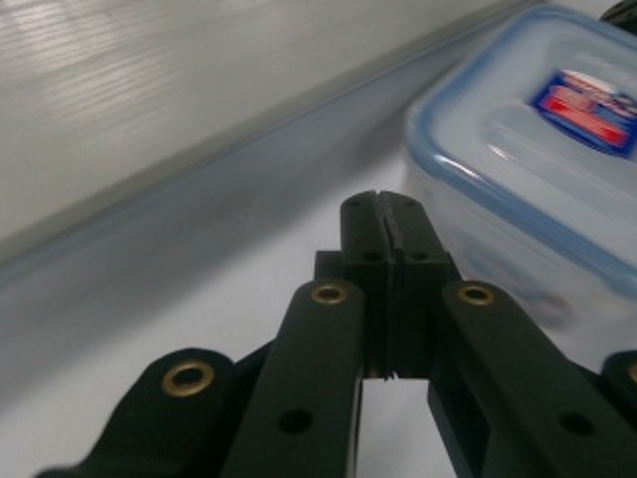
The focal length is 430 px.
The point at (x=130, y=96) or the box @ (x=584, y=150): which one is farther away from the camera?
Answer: point at (x=130, y=96)
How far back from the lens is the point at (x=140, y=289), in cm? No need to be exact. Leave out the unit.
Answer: 14
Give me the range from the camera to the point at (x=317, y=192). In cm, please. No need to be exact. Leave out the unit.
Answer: 17
